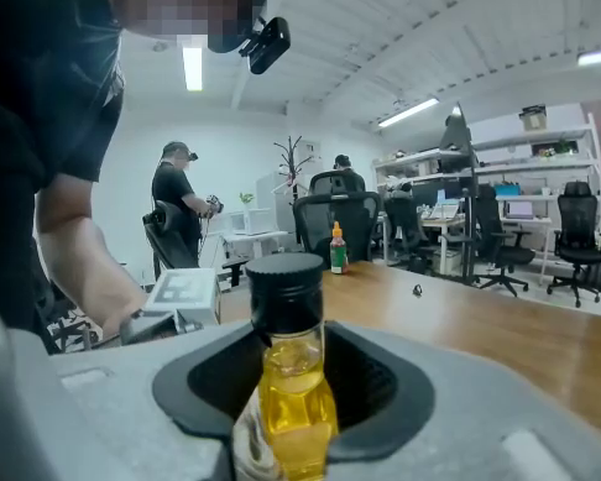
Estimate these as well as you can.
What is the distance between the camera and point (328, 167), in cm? Approx. 326.8 centimetres
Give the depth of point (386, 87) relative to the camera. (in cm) Approx. 227.1 centimetres
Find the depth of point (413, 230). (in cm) Approx. 214.2 centimetres
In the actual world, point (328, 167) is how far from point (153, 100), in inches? Approx. 123.5 inches
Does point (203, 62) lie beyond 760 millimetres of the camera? Yes
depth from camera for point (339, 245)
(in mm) Approx. 629 millimetres
